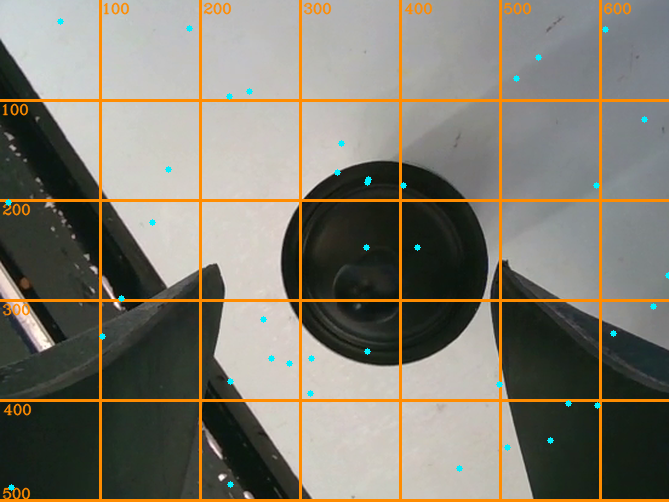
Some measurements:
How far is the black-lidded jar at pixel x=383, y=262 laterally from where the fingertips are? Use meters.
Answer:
right by 0.008
